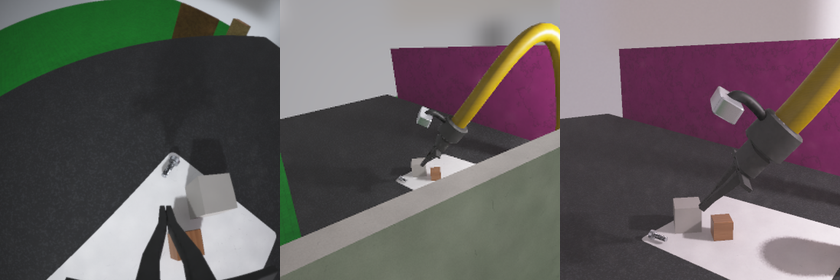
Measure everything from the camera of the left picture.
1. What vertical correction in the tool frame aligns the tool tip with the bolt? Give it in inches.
up 0.7 inches
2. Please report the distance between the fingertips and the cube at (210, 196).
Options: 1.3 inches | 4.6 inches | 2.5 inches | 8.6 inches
2.5 inches
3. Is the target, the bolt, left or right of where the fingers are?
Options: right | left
right
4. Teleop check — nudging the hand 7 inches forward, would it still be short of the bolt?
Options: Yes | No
No
